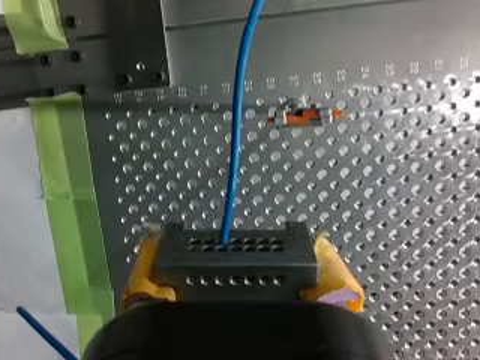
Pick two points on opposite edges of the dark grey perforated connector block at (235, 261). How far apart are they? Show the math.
True size ≈ 4.1 cm
Endpoints: (155, 261), (315, 261)
Apparent size = 315 − 155 = 160 px
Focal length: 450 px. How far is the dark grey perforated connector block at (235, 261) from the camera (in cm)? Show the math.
Distance = focal length × true size ÷ apparent size = 450 × 4.1 ÷ 160 = 11.5 cm
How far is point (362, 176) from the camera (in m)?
0.403
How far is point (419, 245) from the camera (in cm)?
41.0
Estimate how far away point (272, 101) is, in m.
0.398
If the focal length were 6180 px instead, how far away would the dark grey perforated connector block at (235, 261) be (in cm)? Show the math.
Distance = focal length × true size ÷ apparent size = 6180 × 4.1 ÷ 160 = 158.4 cm
